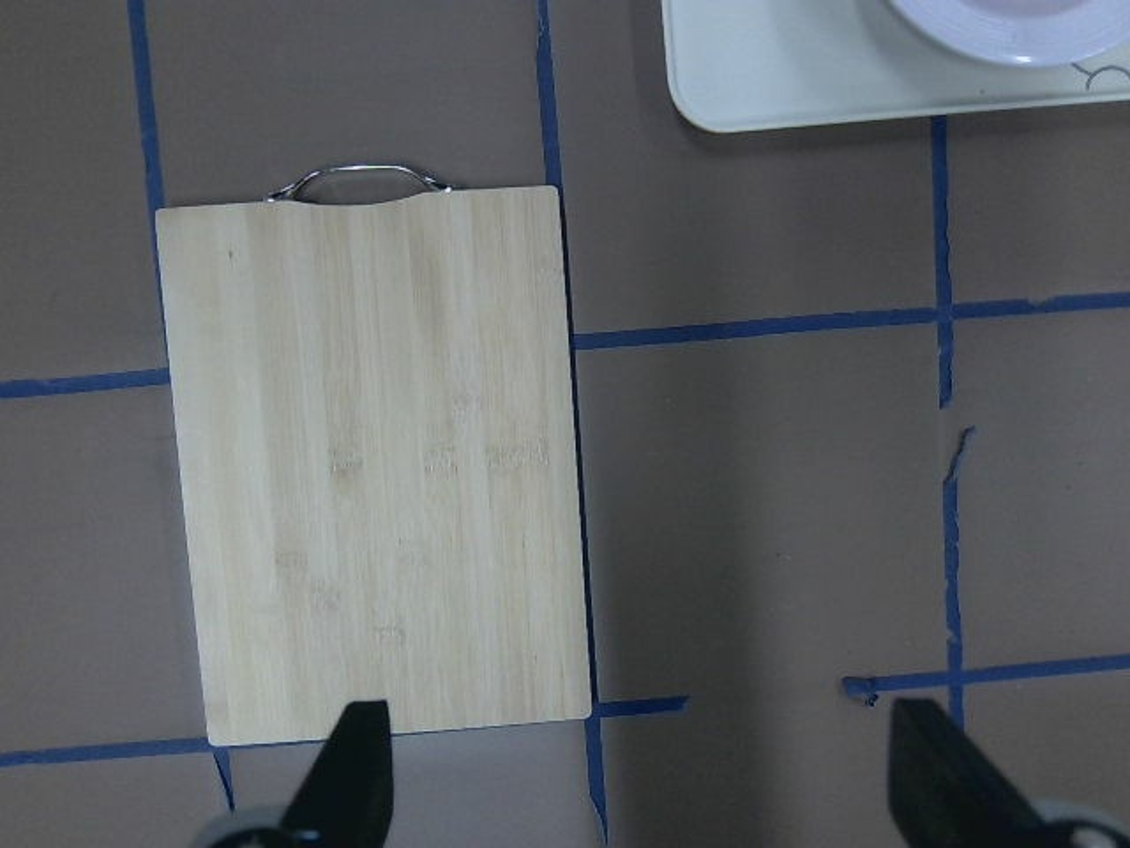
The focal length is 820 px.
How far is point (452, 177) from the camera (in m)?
0.50
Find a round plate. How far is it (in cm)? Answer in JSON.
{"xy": [1005, 27], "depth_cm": 49.9}
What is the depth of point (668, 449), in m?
0.52
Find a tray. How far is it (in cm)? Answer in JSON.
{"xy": [775, 80], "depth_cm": 49.7}
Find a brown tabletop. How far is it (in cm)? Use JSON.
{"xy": [758, 511], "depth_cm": 52.2}
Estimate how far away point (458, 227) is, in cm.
49.6
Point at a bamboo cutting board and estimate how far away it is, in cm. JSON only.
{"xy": [371, 461], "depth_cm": 50.5}
